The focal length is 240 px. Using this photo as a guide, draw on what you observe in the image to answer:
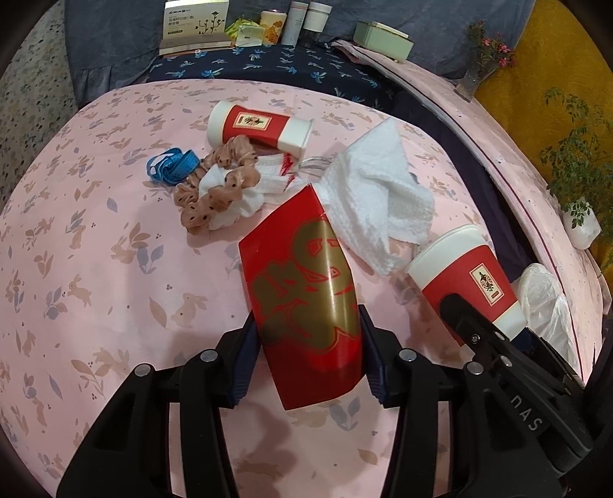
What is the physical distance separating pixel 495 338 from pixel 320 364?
88 mm

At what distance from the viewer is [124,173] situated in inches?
6.35

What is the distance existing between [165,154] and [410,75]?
649 mm

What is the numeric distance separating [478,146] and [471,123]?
0.273 ft

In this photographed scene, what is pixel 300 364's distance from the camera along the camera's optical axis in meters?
0.09

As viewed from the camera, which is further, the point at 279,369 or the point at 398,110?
the point at 398,110

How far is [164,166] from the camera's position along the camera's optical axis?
0.486ft

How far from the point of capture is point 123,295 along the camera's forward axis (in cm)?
11.7

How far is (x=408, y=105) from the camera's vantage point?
604mm

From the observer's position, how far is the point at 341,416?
116 millimetres

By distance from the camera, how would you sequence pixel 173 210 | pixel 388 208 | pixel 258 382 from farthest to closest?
pixel 388 208 > pixel 173 210 > pixel 258 382

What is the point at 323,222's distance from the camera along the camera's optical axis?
97 mm

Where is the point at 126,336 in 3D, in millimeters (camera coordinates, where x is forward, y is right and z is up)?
(106, -112, -54)

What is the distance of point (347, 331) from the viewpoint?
3.50 inches

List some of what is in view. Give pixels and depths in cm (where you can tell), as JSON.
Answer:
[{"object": "pink tablecloth", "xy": [95, 268]}, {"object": "red-and-gold envelope", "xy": [302, 302], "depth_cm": 9.4}]

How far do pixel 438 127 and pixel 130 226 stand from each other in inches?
29.26

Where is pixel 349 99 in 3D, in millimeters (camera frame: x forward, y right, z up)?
(583, 123, 435)
